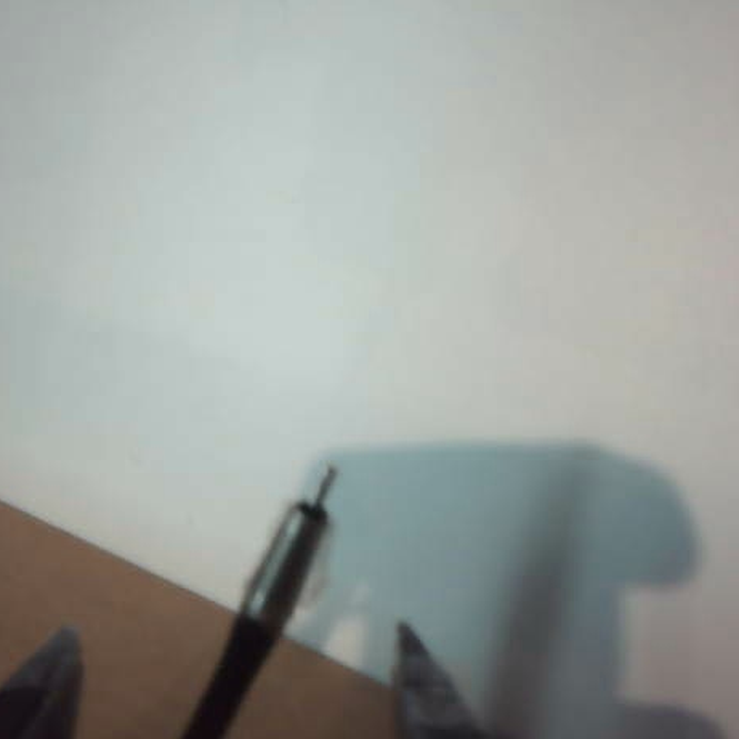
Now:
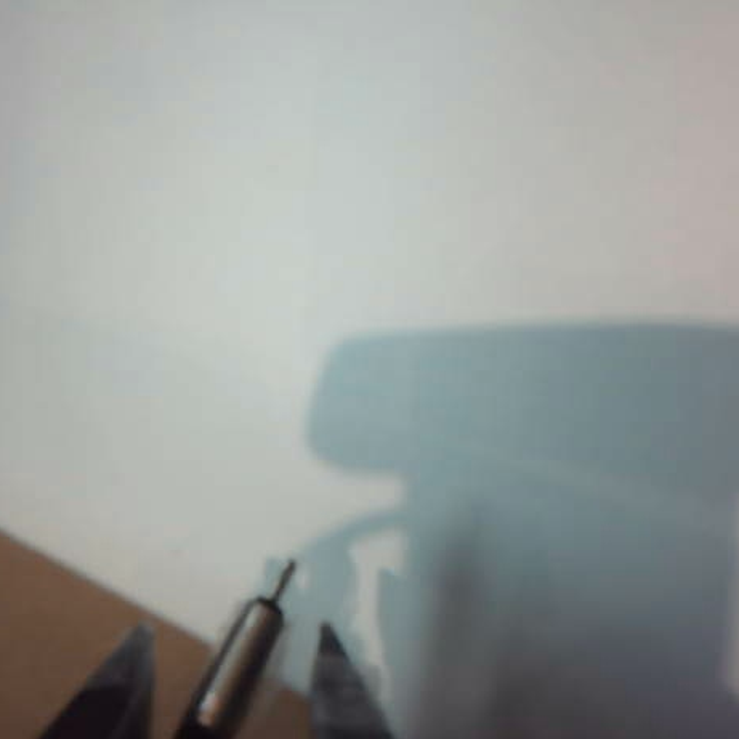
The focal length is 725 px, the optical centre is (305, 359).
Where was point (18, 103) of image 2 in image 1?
[73, 153]
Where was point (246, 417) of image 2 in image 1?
[254, 405]
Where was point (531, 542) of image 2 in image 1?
[481, 494]
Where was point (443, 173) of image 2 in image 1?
[419, 217]
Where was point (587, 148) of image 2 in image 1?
[523, 202]
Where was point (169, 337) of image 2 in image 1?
[192, 341]
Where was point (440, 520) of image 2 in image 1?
[411, 481]
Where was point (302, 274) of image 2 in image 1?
[307, 291]
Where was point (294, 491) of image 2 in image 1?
[292, 464]
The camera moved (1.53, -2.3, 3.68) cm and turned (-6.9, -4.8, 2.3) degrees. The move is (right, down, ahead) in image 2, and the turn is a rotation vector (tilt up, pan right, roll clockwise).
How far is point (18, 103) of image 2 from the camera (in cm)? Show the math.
In image 1: (73, 153)
Lens distortion: small
Corrected for the turn = (73, 153) rotated by (6.9, 4.8, -2.3) degrees = (120, 70)
Shift in x = 120 - 18 = 102 px
Pixels from centre = 120 - 305 = -185 px
Depth = (focal length × move right - pixels from centre × move ahead) / shift = (725 × 1.53 - (-185) × 3.68) / 102 = (1109.25 - (-680.8)) / 102 = 1790.05 / 102 = 17.5 cm
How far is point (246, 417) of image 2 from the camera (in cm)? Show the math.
In image 1: (254, 405)
Lens distortion: small
Corrected for the turn = (254, 405) rotated by (6.9, 4.8, -2.3) degrees = (315, 318)
Shift in y = 318 - 417 = -99 px
Pixels from centre = 318 - 359 = -41 px
Depth = (focal length × move down - pixels from centre × move ahead) / shift = (725 × (-2.3) - (-41) × 3.68) / (-99) = (-1667.5 - (-150.88)) / (-99) = -1516.62 / (-99) = 15.3 cm
